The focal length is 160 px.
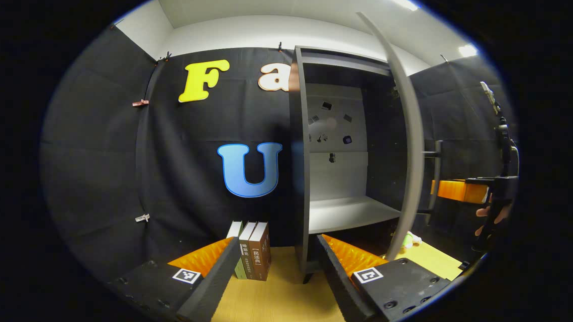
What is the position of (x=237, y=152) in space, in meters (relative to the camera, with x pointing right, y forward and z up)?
(-0.241, 0.772, 0.049)

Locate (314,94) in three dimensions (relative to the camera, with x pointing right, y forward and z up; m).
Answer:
(0.138, 0.710, 0.364)

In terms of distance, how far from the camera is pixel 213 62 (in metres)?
0.72

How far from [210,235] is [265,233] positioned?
1.344 feet

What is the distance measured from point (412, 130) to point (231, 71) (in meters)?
0.93

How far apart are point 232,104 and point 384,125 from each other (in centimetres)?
73.8

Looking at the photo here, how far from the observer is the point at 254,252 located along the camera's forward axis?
46.5 cm

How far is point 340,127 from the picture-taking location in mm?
722

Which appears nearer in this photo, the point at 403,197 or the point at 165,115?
the point at 403,197

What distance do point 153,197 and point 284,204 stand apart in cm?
74.1

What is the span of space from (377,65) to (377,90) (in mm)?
154

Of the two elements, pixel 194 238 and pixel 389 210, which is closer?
pixel 389 210

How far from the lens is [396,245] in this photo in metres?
0.41

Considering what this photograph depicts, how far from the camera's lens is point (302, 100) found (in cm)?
38.6

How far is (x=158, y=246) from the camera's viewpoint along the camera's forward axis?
0.60m

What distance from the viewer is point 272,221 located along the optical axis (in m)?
0.81

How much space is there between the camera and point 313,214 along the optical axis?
53.7 centimetres

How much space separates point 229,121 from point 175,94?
1.314 feet

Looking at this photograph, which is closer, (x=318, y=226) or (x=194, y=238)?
(x=318, y=226)

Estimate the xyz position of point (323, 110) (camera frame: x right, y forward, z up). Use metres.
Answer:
(0.180, 0.715, 0.273)

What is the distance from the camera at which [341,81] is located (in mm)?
611
